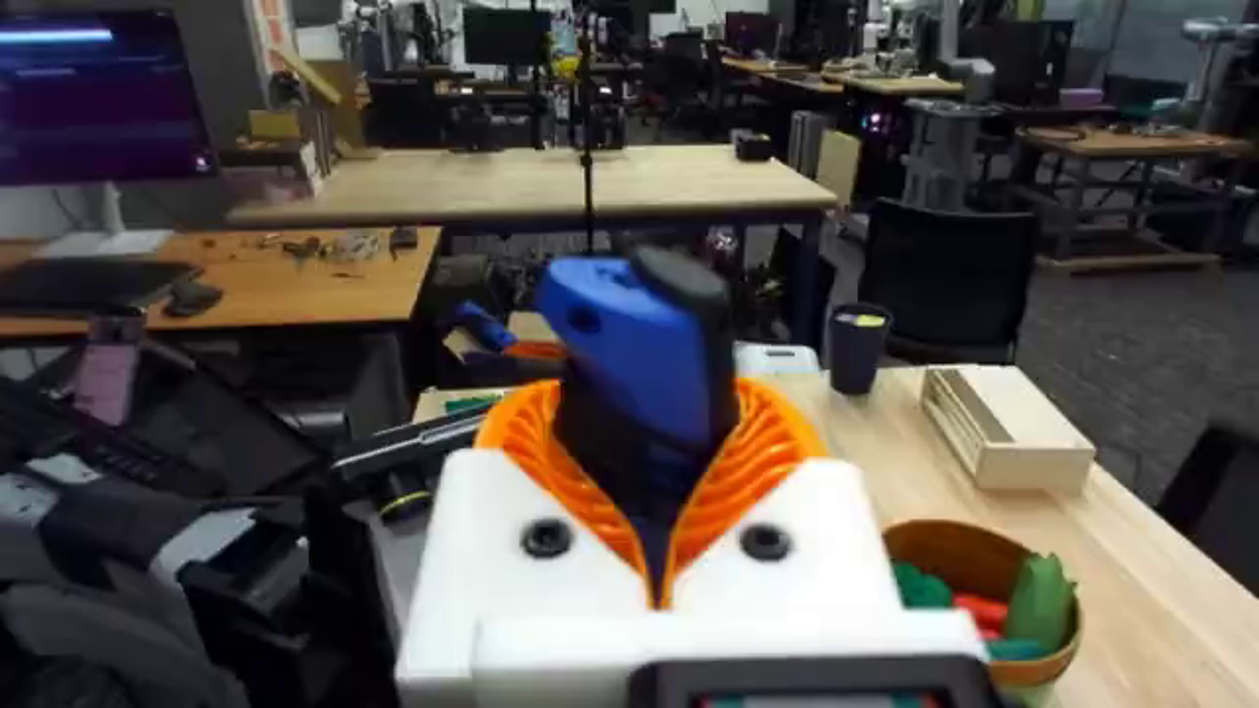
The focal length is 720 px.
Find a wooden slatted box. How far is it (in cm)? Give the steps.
Pixel: (1008, 427)
Edges: (941, 368), (1062, 494)
Size in pixels = sqrt((1062 - 941)^2 + (494 - 368)^2) = 175 px
Physical size ≈ 19.9 cm
Distance = focal length * physical size / size in pixels = 720 * 19.9 / 175 = 81.9 cm
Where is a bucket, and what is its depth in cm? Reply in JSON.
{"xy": [945, 551], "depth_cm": 56.6}
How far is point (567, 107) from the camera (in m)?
5.13
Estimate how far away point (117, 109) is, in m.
1.66
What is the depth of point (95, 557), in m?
0.41
